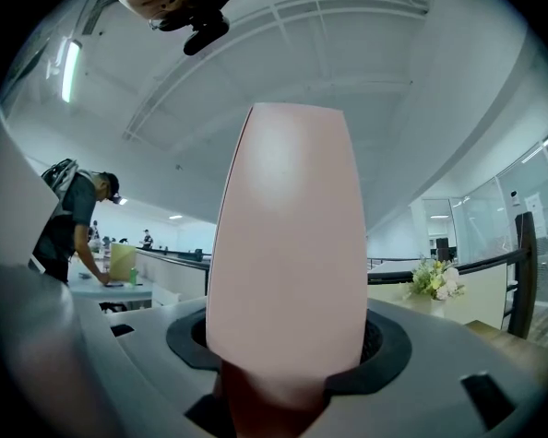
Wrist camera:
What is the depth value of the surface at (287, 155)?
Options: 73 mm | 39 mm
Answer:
73 mm
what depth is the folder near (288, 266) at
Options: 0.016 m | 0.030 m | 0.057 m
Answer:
0.057 m
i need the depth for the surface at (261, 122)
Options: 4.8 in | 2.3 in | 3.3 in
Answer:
3.3 in
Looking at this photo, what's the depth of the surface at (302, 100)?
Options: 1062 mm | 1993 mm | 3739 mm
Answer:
1993 mm
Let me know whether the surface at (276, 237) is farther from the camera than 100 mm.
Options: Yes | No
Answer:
No
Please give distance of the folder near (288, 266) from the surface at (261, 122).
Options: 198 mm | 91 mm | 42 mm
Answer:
91 mm
